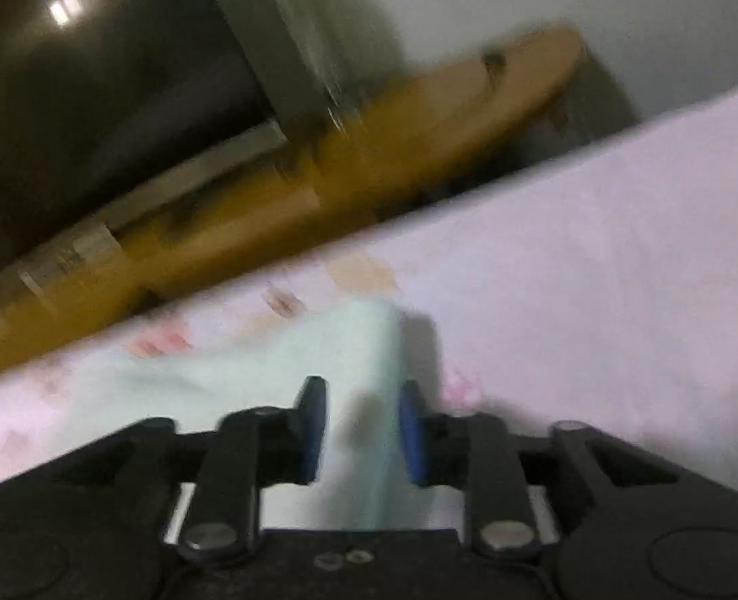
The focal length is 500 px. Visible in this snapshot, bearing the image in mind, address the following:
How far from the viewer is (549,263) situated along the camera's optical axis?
0.225 metres

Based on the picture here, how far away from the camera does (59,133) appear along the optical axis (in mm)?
709

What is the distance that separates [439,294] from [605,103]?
892 mm

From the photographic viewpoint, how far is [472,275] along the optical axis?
242mm

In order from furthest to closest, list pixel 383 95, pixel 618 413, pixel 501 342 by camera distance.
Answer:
pixel 383 95 > pixel 501 342 > pixel 618 413

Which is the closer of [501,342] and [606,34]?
[501,342]

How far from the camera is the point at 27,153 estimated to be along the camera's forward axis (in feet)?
2.383

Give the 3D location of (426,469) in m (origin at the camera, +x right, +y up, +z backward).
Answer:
(0.011, -0.034, -0.096)

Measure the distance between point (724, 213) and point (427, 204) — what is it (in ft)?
1.413

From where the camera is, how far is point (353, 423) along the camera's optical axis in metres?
0.159

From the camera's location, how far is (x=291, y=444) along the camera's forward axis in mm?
96

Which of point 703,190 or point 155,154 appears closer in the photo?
point 703,190

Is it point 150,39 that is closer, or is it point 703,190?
point 703,190

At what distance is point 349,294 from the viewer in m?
0.273

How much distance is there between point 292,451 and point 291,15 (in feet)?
2.604

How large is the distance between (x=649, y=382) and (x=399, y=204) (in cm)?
47.1

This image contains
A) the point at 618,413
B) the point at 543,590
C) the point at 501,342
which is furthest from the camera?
the point at 501,342

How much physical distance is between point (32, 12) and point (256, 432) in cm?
84.8

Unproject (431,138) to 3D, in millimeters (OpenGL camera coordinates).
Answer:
(78, 200, -603)

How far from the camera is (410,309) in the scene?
0.242m

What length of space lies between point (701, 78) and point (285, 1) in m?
0.866

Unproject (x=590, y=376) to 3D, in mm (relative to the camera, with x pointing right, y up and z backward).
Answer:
(80, -28, -169)

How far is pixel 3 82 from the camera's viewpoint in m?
0.638
